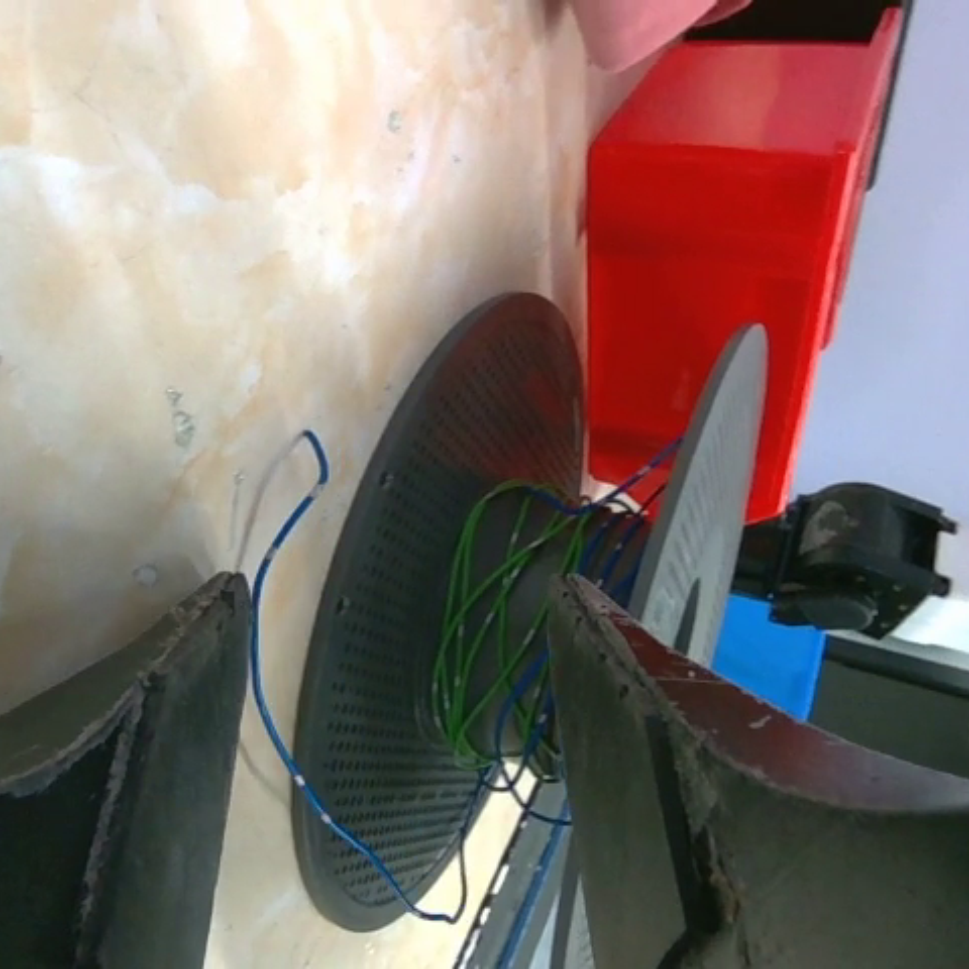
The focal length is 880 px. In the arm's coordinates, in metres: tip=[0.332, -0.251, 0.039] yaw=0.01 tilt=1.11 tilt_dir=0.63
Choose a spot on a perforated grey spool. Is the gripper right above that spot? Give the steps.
Perforated grey spool: pixel (483, 428)
Spot straight below the gripper: (256, 558)
Gap right in the picture ≈ 0.100 m
Gap up in the picture ≈ 0.002 m
Picture right, in the arm's axes = (cos(yaw), sin(yaw)) = (cos(0.01), sin(0.01)) = (1.000, 0.010)
Picture up, in the arm's axes = (-sin(yaw), cos(yaw)) = (-0.010, 1.000)
Move = gap right × picture right + gap up × picture up = 0.100 × (1.000, 0.010) + 0.002 × (-0.010, 1.000) = (0.100, 0.003) m
New position = tip + move = (0.332, -0.251) + (0.100, 0.003) = (0.432, -0.248) m
Length of the move = √(0.100² + 0.003²) = 0.100 m
Lined up (within 0.02 m)? 0.100 ≥ 0.02, so no
